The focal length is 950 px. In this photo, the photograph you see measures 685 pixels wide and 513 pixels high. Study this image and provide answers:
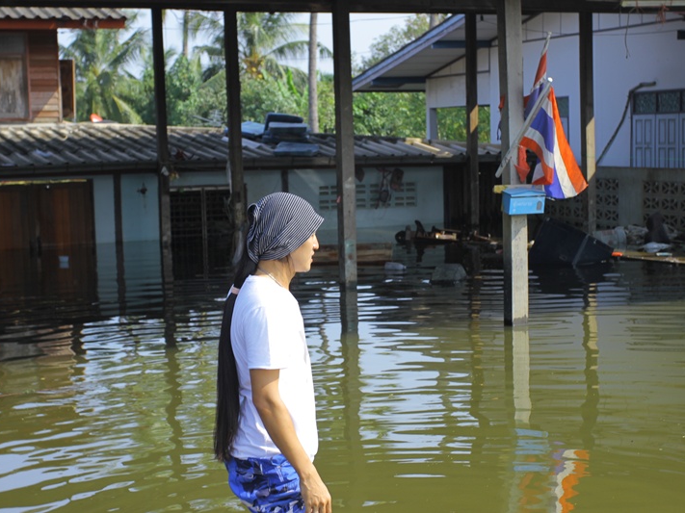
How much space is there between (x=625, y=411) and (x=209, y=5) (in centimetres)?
934

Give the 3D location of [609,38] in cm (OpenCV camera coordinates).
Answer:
(582, -477, 2087)

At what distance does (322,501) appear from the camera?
10.8 feet

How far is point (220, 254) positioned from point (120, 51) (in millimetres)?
21208

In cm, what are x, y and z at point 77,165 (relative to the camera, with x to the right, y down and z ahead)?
(-520, -180, 1859)

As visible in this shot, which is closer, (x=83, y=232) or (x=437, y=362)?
(x=437, y=362)

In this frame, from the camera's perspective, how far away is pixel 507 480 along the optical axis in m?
5.56

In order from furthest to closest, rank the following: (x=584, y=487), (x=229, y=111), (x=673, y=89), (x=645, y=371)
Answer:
1. (x=673, y=89)
2. (x=229, y=111)
3. (x=645, y=371)
4. (x=584, y=487)

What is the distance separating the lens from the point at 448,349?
924cm

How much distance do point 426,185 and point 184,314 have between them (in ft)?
40.0

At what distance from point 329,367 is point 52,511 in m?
3.68

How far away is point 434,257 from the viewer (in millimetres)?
17139

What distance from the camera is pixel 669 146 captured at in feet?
64.1

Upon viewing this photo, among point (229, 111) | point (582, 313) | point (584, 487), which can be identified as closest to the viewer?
point (584, 487)

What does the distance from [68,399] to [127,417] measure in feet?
2.88

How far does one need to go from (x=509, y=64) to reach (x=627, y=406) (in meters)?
4.56

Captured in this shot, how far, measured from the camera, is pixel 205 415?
281 inches

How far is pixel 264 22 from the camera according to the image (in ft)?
112

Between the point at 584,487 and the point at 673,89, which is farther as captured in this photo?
the point at 673,89

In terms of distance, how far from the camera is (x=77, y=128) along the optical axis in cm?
2204

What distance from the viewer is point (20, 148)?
19.3 m

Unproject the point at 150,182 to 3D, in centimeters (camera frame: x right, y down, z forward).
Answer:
(-416, -161, 2057)

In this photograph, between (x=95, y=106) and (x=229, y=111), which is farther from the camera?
(x=95, y=106)
